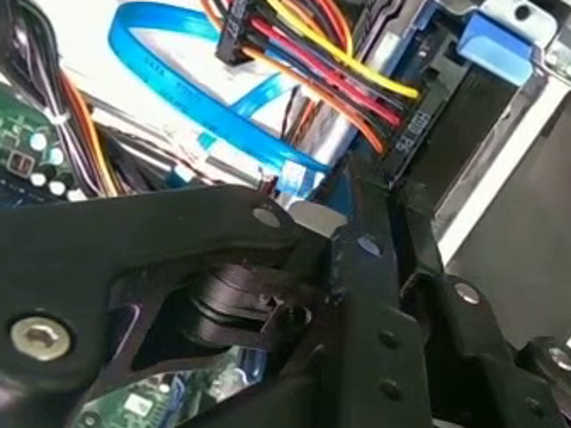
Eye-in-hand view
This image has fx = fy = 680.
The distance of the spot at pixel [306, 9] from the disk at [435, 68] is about 6 cm.
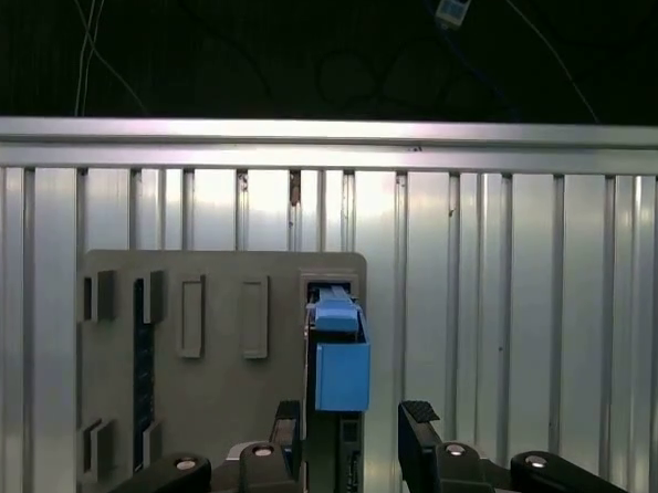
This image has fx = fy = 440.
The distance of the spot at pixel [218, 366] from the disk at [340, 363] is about 18 cm.
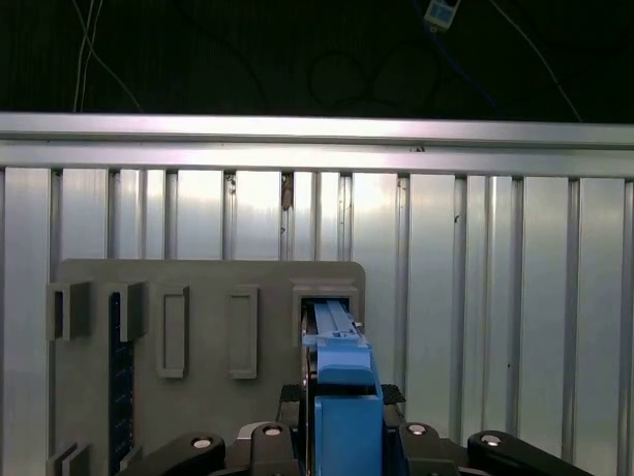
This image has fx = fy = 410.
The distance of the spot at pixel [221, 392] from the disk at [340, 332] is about 15 cm.
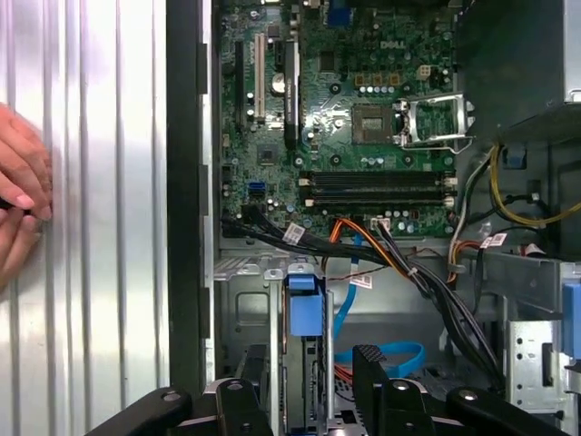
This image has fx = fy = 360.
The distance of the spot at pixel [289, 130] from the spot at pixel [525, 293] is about 23 cm.
